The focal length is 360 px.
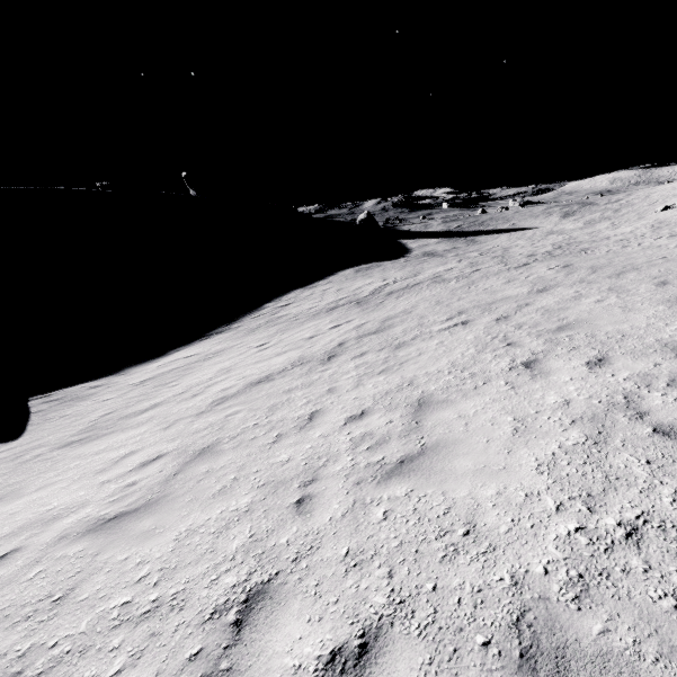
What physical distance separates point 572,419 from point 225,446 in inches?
223

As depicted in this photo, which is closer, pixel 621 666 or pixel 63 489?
pixel 621 666

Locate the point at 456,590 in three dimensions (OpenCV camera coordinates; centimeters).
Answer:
(90, 193, 272)

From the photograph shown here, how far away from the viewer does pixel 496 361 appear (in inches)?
284

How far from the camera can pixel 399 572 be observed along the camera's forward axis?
3.03 m

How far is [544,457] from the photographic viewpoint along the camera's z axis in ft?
13.0

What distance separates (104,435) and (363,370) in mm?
7148

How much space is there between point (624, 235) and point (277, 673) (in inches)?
1059

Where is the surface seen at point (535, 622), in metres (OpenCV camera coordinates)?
(1.30, 1.88, 2.34)

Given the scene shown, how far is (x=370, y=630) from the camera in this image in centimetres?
262

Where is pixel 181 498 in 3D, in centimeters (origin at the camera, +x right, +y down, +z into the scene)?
(-226, 232, 526)

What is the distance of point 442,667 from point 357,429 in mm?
3795

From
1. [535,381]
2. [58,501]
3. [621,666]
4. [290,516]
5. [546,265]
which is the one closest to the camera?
[621,666]

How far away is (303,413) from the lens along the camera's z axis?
24.2 ft

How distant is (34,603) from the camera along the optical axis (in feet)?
12.4

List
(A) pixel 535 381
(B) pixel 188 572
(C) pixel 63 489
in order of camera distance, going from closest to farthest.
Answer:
(B) pixel 188 572
(A) pixel 535 381
(C) pixel 63 489

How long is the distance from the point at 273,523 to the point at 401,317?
34.6 feet

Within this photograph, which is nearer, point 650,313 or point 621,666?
point 621,666

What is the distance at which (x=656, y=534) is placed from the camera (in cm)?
272

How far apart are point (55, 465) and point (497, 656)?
31.5ft

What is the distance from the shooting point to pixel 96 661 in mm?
2926

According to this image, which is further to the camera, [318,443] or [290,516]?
[318,443]

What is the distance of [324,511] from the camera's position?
4113 millimetres
